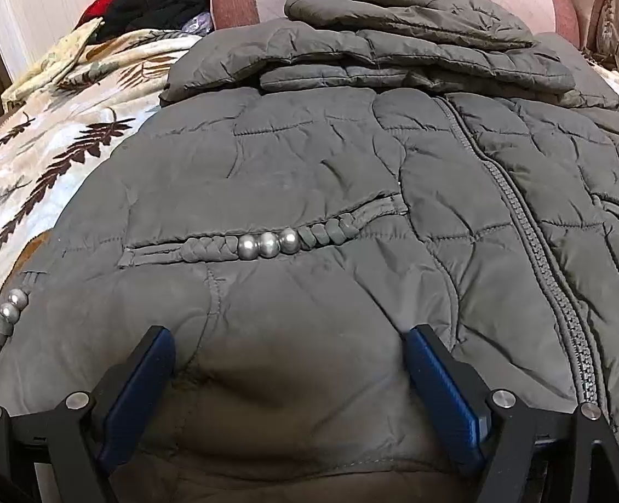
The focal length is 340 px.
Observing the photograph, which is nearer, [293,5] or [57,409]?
[57,409]

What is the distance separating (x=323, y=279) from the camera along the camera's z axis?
0.419 ft

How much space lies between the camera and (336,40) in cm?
23.6

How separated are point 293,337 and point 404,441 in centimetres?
5.1

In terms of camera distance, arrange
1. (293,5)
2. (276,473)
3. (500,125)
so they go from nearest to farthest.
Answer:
1. (276,473)
2. (500,125)
3. (293,5)

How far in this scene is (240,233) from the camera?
0.149m

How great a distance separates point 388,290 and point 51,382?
0.130 m

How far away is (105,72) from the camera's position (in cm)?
48.4

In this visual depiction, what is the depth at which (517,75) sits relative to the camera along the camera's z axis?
0.714 feet

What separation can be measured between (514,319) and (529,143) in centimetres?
14.8

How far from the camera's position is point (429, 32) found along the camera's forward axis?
0.233 m

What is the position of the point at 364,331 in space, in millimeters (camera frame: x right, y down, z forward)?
(18, 27, 110)

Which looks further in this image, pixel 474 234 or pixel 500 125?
pixel 500 125

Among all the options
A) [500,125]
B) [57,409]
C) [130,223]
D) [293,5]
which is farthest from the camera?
[293,5]

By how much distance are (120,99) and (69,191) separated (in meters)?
0.198

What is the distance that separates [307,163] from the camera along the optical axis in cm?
17.9

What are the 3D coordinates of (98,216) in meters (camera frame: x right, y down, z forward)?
(-0.116, -0.019, 0.160)

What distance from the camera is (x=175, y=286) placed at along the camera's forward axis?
0.426 ft

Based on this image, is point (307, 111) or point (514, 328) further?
point (307, 111)

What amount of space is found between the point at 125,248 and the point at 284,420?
0.108 metres

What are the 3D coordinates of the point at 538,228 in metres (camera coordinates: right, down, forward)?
(0.104, -0.009, 0.128)

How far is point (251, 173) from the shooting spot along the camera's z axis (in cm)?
17.7

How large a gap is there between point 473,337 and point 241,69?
10.21 inches
